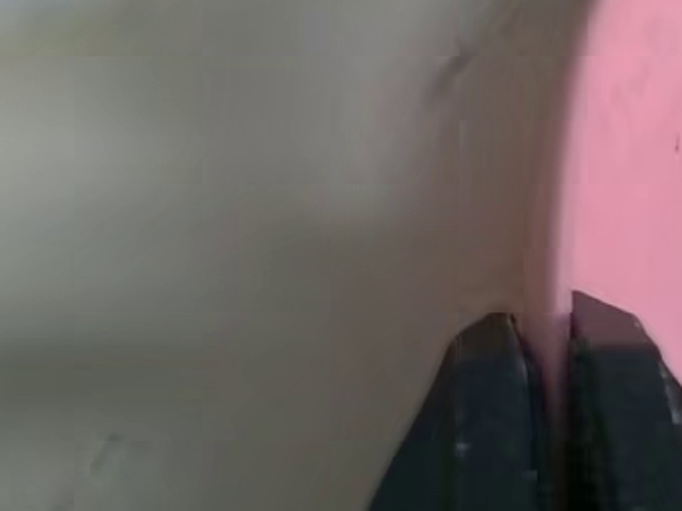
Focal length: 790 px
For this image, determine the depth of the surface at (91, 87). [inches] 4.7 in, roughly.
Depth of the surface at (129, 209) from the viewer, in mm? Maybe 116 mm.
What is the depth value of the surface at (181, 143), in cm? Close to 11.9 cm.
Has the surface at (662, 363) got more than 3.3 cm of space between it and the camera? Yes.
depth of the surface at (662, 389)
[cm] 6.8 cm or so.
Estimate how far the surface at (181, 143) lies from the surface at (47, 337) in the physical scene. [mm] I get 33 mm.
